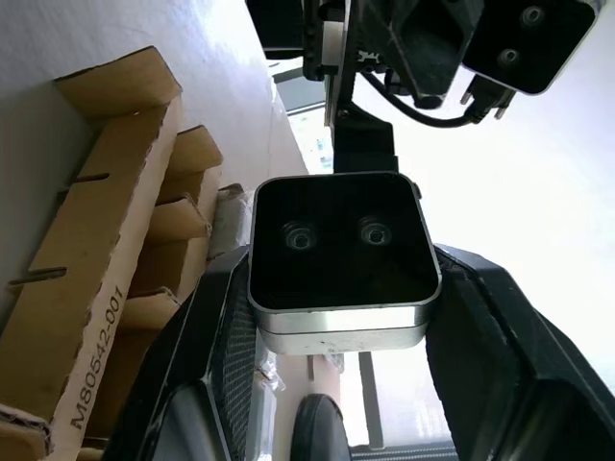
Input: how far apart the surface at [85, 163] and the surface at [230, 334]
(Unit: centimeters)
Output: 15.1
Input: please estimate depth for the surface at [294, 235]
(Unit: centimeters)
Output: 9.6
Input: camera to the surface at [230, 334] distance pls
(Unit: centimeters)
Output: 6.7
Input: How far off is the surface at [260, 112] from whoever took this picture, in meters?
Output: 0.522
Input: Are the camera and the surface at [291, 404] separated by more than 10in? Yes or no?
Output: Yes.
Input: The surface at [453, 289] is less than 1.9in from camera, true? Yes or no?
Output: No.
